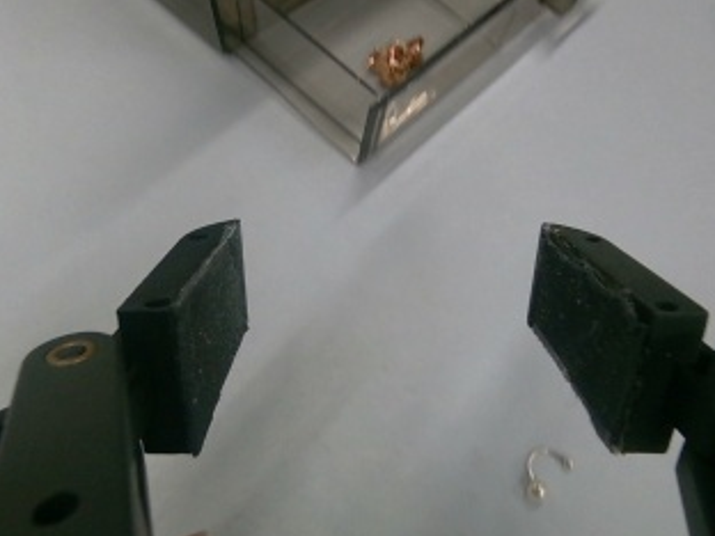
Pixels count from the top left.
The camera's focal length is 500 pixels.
pixel (285, 278) vs pixel (33, 395) farther	pixel (285, 278)
Euclidean distance pixel (33, 395) to the small silver hook earring at (541, 470)	12.5 centimeters
camera-to-small silver hook earring at (541, 470) distance	13.7 centimeters
lens-to-pixel (200, 356) distance	8.2 centimeters
pixel (241, 463) vs pixel (170, 264) nearer camera	pixel (170, 264)
